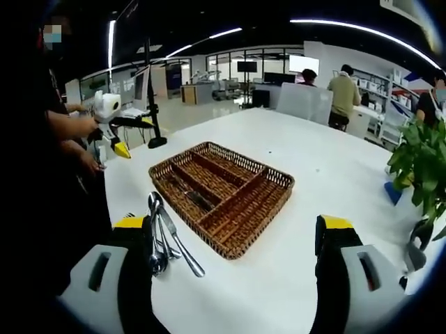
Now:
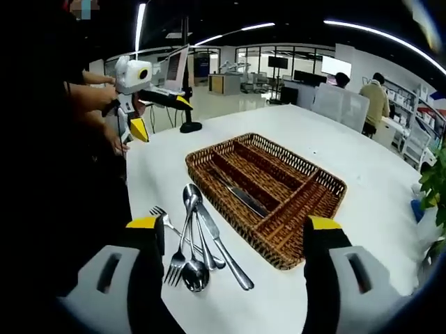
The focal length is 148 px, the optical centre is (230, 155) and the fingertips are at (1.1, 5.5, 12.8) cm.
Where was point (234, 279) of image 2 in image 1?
[189, 267]
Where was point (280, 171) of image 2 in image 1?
[228, 173]
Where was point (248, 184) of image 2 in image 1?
[198, 187]
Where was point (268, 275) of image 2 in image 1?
[217, 264]
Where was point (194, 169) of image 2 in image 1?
[156, 179]
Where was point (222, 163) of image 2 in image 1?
[179, 172]
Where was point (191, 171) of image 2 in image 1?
[154, 181]
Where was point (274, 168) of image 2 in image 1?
[223, 171]
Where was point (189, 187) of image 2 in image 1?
[152, 194]
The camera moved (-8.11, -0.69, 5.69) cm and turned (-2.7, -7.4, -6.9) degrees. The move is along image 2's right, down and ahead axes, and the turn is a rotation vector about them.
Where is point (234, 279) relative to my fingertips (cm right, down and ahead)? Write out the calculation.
In image 1: (189, 267)
Lens distortion: too large to triangulate
Estimated depth ≈ 17.4 cm
Right of the camera ≈ 0.7 cm
Down from the camera ≈ 19.9 cm
Offset = (right, down, depth) - fingertips = (0.7, 19.9, 17.4) - (1.1, 5.5, 12.8) = (-0.4, 14.4, 4.6) cm
Between the fingers? no
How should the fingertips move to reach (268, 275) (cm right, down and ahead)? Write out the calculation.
In image 1: (217, 264)
Lens distortion: too large to triangulate
Estimated depth ≈ 17.7 cm
Right of the camera ≈ 6.3 cm
Down from the camera ≈ 19.7 cm
Offset = (right, down, depth) - fingertips = (6.3, 19.7, 17.7) - (1.1, 5.5, 12.8) = (5.2, 14.2, 4.9) cm
Between the fingers? no
